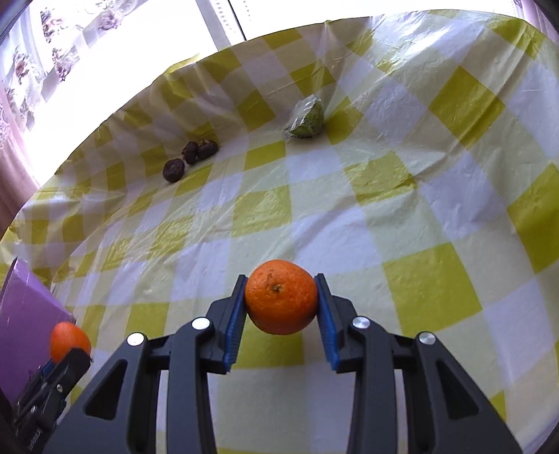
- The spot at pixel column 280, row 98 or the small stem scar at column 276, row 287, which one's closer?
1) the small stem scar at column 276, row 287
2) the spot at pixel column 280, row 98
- 1
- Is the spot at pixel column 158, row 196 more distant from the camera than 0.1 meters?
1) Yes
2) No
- 1
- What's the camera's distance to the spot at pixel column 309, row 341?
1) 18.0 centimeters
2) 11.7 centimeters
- 2
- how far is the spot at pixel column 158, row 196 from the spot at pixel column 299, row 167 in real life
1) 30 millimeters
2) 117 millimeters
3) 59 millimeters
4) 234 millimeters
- 4
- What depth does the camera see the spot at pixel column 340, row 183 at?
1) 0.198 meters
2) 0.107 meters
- 1
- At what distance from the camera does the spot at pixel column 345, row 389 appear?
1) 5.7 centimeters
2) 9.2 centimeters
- 2
